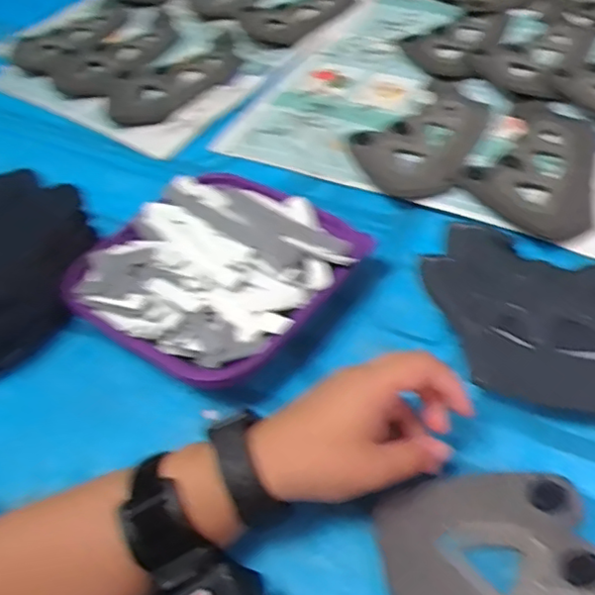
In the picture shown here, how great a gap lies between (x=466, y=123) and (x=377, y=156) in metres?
0.117

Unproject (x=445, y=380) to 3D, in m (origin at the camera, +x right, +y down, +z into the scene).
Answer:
(0.083, 0.047, 0.358)

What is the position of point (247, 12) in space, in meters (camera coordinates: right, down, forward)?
(-0.066, -0.372, 0.831)

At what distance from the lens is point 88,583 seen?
1.078 feet

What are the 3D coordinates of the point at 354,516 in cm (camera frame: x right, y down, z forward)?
(3.4, 13.0, 37.7)

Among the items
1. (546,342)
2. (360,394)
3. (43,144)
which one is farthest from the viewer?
(43,144)

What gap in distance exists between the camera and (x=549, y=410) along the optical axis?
1.332 feet

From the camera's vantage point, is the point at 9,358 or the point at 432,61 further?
the point at 432,61

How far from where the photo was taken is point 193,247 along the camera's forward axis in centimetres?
49.8

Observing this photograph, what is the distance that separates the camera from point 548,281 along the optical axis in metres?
0.425

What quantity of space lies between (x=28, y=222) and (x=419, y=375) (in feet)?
1.086

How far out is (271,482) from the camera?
33.8 cm

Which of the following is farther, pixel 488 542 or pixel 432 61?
pixel 432 61

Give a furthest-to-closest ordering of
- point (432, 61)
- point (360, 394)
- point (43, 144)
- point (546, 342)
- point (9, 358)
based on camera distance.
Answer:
point (432, 61), point (43, 144), point (9, 358), point (546, 342), point (360, 394)

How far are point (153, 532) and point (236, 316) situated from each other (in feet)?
0.561

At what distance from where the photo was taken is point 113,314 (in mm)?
456

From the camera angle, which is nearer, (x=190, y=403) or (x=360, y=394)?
(x=360, y=394)

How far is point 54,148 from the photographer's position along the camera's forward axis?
2.010ft

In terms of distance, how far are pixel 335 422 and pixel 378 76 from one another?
487 millimetres

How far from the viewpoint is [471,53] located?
0.734m

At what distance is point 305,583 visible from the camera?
361mm

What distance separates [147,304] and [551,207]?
351 millimetres

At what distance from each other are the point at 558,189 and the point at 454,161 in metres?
0.095
